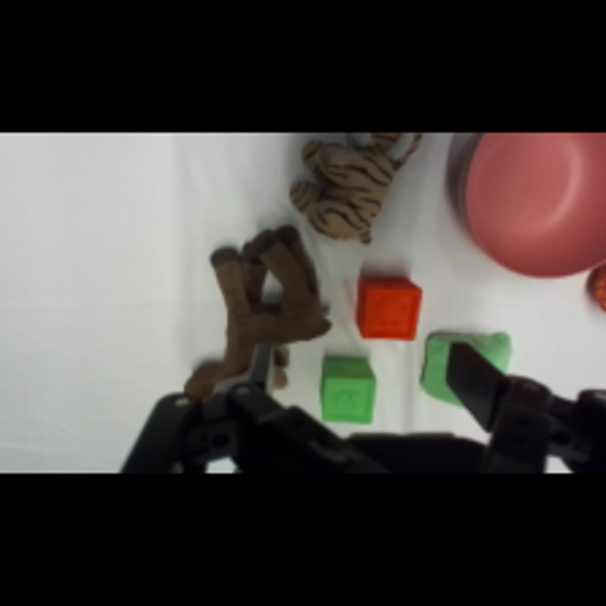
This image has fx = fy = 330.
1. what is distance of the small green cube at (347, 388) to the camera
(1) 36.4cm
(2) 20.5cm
(1)
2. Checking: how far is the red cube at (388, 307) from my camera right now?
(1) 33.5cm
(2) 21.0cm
(1)
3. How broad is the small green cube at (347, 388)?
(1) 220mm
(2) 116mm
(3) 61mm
(3)
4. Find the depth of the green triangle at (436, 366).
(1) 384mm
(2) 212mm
(1)
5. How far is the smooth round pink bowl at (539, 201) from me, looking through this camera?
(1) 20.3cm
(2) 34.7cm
(2)
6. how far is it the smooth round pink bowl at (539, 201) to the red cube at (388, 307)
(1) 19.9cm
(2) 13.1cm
(1)
